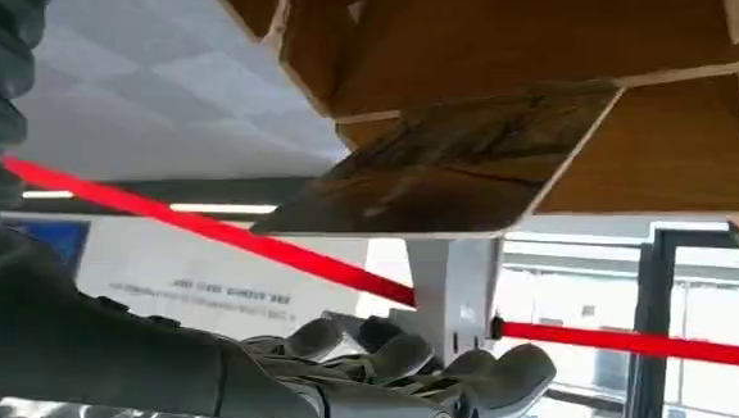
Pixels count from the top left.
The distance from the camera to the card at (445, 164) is 4.0 inches.
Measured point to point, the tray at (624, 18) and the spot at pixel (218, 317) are 153.1 inches apart.
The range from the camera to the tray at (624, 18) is 4.2 inches.
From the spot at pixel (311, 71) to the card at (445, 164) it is 2.5 inches.
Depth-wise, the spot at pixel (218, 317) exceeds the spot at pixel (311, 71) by 142.4 inches.
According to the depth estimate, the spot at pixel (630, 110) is 5.0 inches from the camera.
